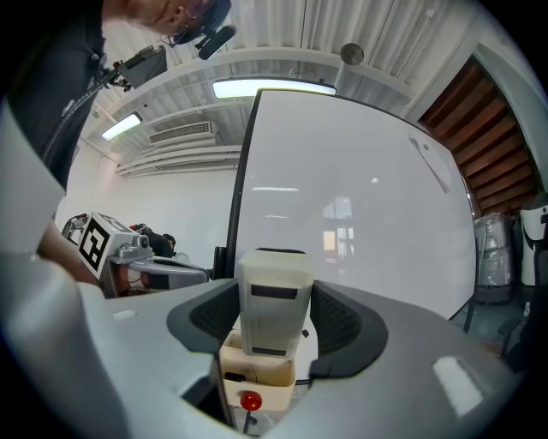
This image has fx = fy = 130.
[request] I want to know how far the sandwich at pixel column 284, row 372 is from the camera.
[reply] No sandwich visible.
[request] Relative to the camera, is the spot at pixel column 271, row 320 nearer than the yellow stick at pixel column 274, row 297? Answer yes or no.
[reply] Not in frame.
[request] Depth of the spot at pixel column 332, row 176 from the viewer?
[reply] 28.6 centimeters.
